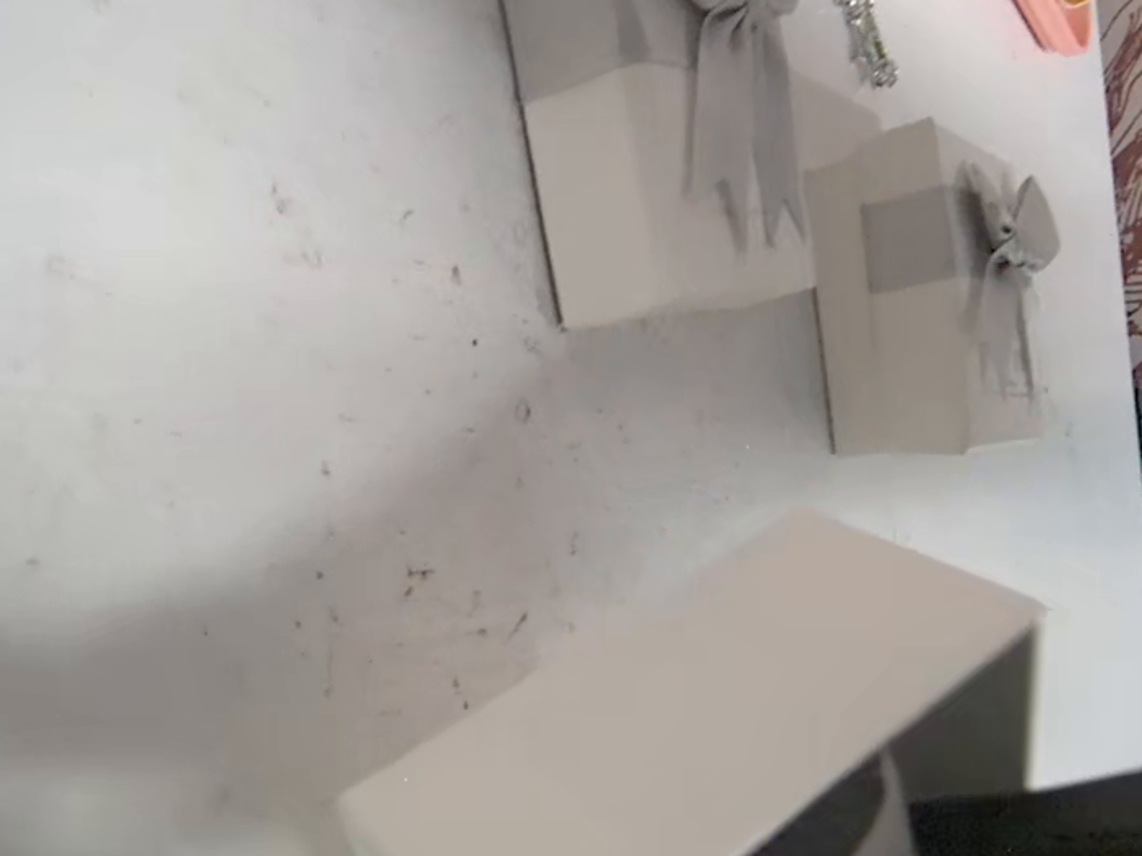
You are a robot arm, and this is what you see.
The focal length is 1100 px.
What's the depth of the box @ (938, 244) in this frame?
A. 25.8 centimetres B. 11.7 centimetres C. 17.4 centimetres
A
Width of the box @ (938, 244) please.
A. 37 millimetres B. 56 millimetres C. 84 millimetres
B
